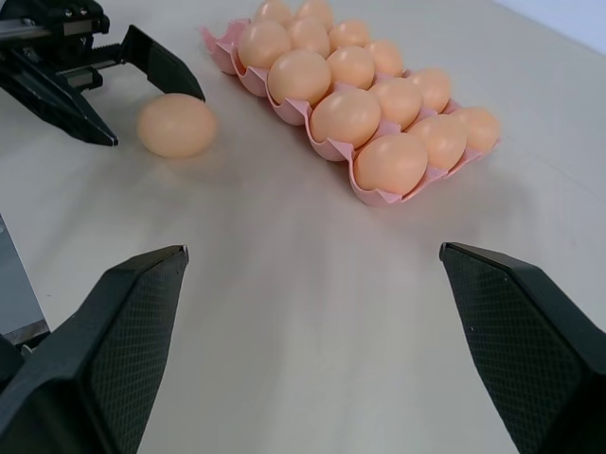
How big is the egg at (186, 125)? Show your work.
True span: about 5.0 cm
Opposite edges: (137, 125), (217, 125)
Apparent span = 217 - 137 = 80 px
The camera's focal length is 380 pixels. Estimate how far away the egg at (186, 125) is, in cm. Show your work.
Distance from the camera = focal length * true span / apparent span = 380 * 5.0 / 80 = 23.8 cm
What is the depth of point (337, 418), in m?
0.16
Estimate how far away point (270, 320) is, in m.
0.18
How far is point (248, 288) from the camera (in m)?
0.20
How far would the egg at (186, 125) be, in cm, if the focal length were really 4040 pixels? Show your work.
Distance from the camera = focal length * true span / apparent span = 4040 * 5.0 / 80 = 252.5 cm
